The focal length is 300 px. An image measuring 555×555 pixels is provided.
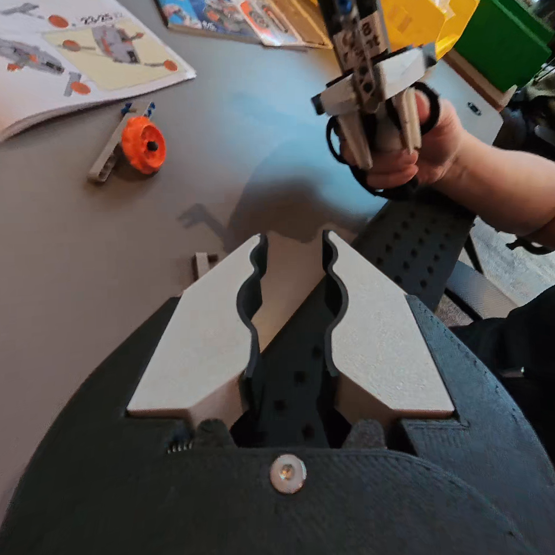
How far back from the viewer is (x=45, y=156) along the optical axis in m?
0.22

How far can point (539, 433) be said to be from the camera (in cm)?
20.3

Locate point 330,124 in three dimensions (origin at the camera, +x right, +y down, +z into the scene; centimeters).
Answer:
(4.2, -12.1, 23.0)

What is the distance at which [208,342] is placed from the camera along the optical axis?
8.1 cm

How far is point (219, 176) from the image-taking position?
26.5 centimetres

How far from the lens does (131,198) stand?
9.01 inches

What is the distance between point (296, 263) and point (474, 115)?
532 mm

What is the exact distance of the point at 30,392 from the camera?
0.17m

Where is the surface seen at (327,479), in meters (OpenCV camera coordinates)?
(0.008, 0.033, 0.051)

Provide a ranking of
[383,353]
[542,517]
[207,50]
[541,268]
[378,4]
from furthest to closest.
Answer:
[541,268], [207,50], [378,4], [383,353], [542,517]

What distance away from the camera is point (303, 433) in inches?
7.32

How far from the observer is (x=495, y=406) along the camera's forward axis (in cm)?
6.2

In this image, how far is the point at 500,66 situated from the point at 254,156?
0.71m

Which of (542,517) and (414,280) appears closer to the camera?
(542,517)

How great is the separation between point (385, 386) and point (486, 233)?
1.98m

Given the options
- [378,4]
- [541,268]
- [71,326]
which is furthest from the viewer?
[541,268]

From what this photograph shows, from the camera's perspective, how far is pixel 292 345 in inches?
8.21

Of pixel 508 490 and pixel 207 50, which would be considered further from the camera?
pixel 207 50

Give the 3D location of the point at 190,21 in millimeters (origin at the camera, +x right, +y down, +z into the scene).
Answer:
(-94, -281, 326)

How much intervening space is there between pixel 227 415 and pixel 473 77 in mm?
849

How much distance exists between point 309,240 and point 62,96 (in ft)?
0.72

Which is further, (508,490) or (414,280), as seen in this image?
(414,280)
